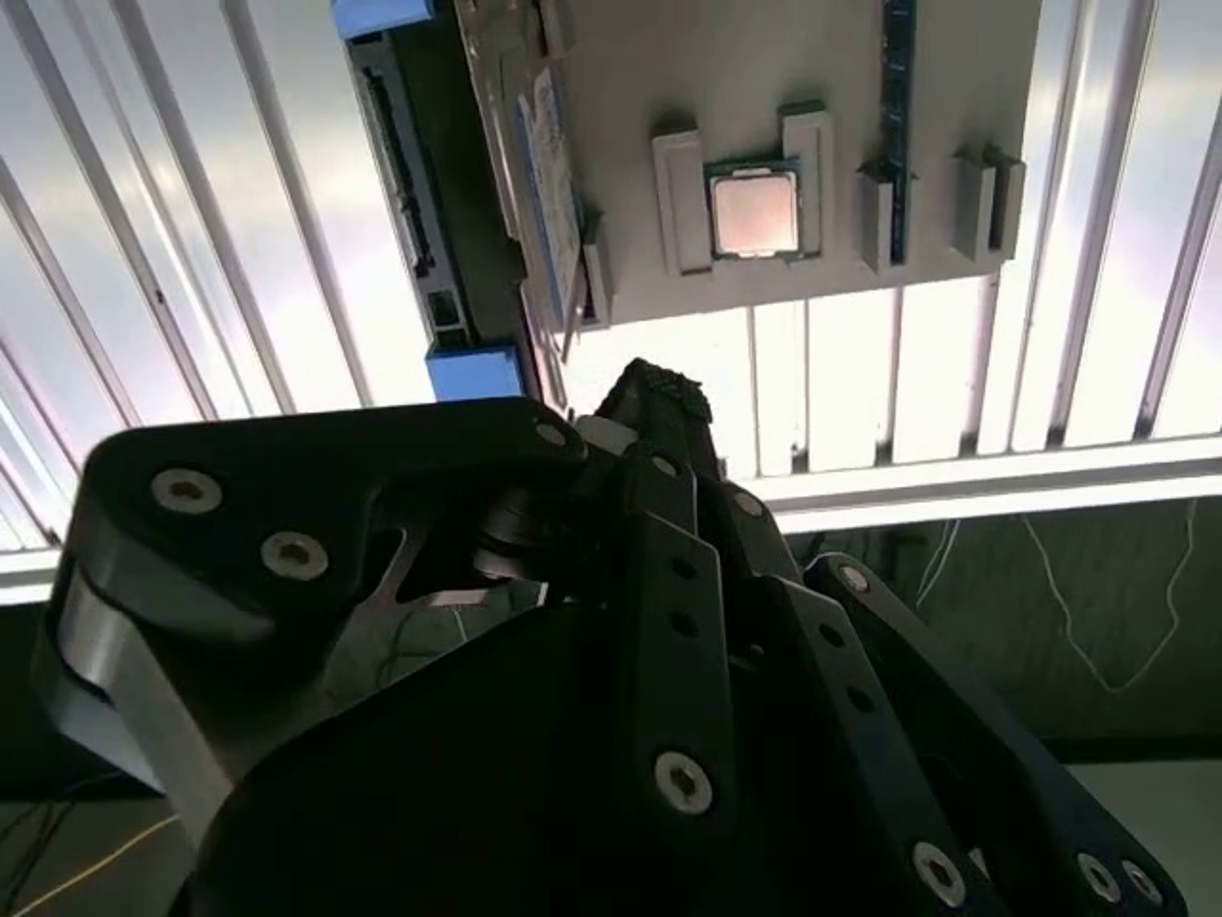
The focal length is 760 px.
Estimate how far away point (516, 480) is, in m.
0.10
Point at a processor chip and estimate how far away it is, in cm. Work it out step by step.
Location: (753, 199)
Edge pixels: (753, 168), (756, 256)
Size in pixels = √((756 − 753)² + (256 − 168)²) = 88 px
Physical size ≈ 3.3 cm
Distance from the camera = focal length × physical size / size in pixels = 760 × 3.3 / 88 = 28.5 cm
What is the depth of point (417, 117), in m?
0.15
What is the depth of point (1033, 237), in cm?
30.9
